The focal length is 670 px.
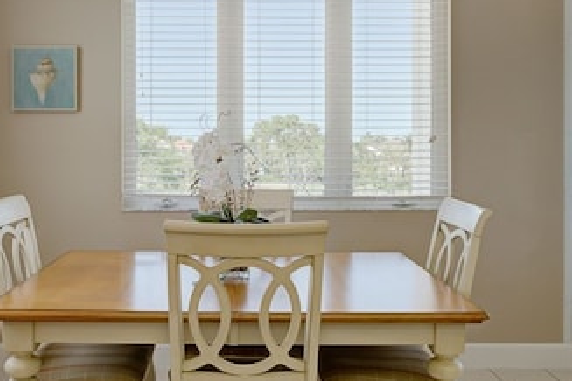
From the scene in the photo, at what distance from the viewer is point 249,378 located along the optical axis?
1.90 meters

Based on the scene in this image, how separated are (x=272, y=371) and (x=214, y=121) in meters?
1.93

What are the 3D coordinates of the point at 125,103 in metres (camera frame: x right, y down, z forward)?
(-0.89, -0.48, 3.61)

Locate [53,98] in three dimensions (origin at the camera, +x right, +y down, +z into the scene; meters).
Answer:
(-1.27, -0.50, 3.55)

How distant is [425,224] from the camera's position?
374 cm

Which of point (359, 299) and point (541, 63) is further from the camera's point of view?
point (541, 63)

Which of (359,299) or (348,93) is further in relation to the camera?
(348,93)

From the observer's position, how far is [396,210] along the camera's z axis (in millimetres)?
3719

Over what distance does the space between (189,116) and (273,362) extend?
2046 millimetres

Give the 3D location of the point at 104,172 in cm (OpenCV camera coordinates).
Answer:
(-101, -10, 362)

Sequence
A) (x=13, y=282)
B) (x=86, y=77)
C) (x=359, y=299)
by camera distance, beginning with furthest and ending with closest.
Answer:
(x=86, y=77)
(x=13, y=282)
(x=359, y=299)

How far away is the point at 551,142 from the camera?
376 cm

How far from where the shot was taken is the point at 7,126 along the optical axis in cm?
356

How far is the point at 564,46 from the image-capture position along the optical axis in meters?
3.71

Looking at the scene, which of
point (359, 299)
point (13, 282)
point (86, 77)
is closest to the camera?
point (359, 299)

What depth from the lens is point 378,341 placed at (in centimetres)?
198

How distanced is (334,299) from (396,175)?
1.77 metres

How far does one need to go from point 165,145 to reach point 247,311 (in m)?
1.90

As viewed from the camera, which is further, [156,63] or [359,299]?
[156,63]

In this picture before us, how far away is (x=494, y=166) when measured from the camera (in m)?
3.74

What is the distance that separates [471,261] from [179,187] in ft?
6.13

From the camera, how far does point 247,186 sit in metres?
2.77

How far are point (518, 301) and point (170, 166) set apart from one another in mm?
2069
